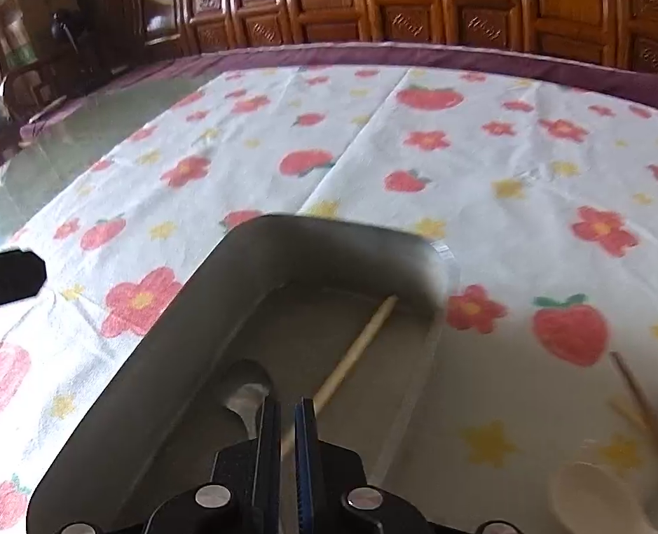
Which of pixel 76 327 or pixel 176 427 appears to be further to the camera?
pixel 76 327

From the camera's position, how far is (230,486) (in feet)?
0.272

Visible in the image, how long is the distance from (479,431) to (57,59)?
1.903 meters

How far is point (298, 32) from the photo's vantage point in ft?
4.058

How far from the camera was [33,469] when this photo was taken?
0.189 meters

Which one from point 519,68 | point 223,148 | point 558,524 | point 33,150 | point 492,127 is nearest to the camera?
point 558,524

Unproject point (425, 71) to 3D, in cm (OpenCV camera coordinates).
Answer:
(14.0, -27.7, 55.5)

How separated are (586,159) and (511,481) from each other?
1.031ft

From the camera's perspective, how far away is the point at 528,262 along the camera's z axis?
0.261 m

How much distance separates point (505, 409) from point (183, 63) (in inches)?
59.21

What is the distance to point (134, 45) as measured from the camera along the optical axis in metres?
1.517

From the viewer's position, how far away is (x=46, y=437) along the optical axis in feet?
0.678

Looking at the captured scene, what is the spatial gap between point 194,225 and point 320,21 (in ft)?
3.684

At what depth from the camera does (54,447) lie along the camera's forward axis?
0.201 m

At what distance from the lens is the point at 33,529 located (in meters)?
0.116

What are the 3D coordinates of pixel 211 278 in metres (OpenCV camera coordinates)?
(-0.061, 0.006, 0.222)

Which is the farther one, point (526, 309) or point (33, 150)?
point (33, 150)

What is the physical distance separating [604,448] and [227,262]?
8.69 inches

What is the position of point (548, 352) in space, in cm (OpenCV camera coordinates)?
(12.0, 4.4, 21.1)

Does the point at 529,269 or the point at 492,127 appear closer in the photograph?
the point at 529,269

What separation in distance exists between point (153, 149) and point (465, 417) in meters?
0.463

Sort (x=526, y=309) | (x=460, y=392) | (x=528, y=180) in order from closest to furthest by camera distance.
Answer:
(x=460, y=392)
(x=526, y=309)
(x=528, y=180)

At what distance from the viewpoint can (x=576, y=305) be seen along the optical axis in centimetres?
23.0
